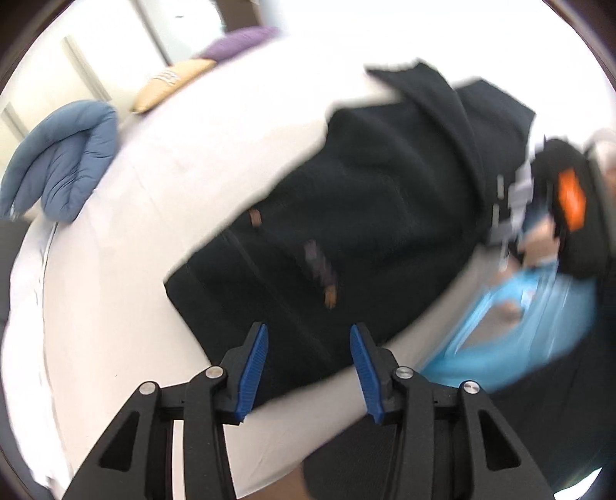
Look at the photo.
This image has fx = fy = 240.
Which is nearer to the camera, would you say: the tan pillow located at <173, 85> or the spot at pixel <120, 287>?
the spot at pixel <120, 287>
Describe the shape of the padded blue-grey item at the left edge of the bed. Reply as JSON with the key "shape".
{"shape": "curved and rolled"}
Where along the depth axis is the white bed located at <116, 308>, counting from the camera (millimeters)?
about 296 millimeters
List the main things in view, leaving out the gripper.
bed, dark garment, pillows, rolled blue-grey item
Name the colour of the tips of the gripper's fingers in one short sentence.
The fingertips are blue.
